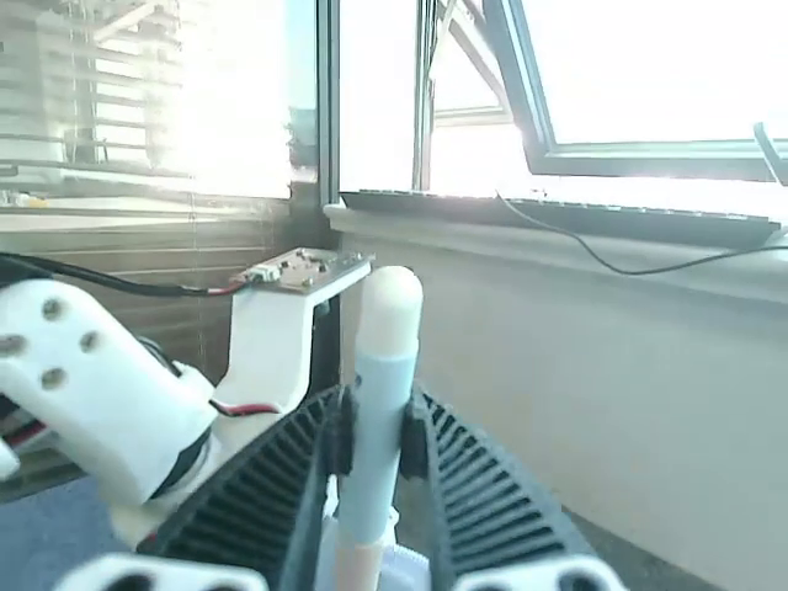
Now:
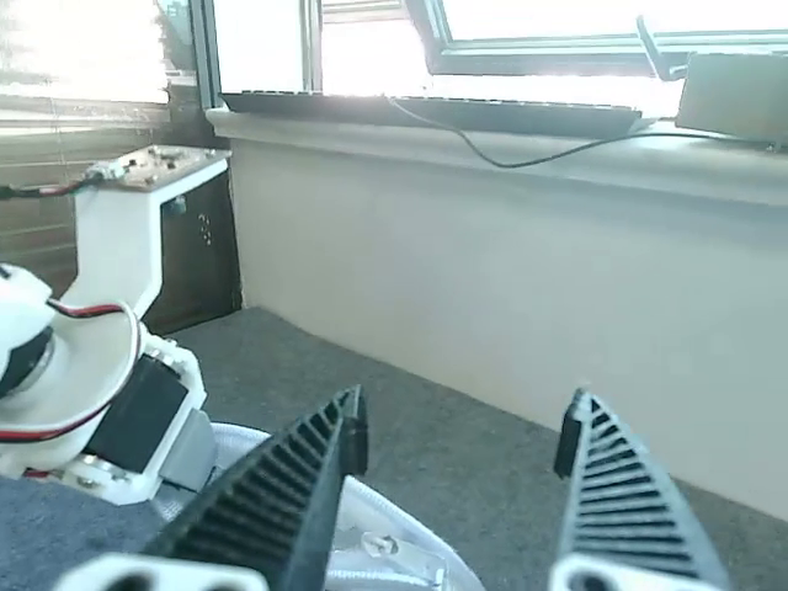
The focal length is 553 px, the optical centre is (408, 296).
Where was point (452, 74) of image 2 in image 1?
[552, 174]
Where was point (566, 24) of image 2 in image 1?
[676, 129]
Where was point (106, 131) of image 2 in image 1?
[235, 222]
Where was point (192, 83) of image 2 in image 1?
[312, 179]
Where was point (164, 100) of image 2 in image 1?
[286, 195]
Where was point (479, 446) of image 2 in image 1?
hidden
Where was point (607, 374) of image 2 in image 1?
[737, 504]
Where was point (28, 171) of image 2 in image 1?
[166, 256]
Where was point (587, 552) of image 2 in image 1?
on the gripper
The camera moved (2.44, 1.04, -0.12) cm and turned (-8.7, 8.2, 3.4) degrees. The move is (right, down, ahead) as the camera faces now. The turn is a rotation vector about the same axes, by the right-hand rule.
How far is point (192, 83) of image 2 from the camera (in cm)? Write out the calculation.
Match in image 1: (312, 179)
Lens distortion: small
Corrected for the turn = (312, 179) rotated by (8.7, -8.2, -3.4) degrees = (211, 90)
Parallax in x = 211 - 192 = 19 px
Pixels from centre = 211 - 408 = -197 px
Depth = (focal length * move right - pixels from centre * move ahead) / parallax = (553 * 2.44 - (-197) * (-0.12)) / 19 = (1349.32 - 23.64) / 19 = 1325.68 / 19 = 69.8 cm
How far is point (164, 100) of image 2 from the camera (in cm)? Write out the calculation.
Match in image 1: (286, 195)
Lens distortion: small
Corrected for the turn = (286, 195) rotated by (8.7, -8.2, -3.4) degrees = (184, 109)
Parallax in x = 184 - 164 = 20 px
Pixels from centre = 184 - 408 = -224 px
Depth = (focal length * move right - pixels from centre * move ahead) / parallax = (553 * 2.44 - (-224) * (-0.12)) / 20 = (1349.32 - 26.88) / 20 = 1322.44 / 20 = 66.1 cm
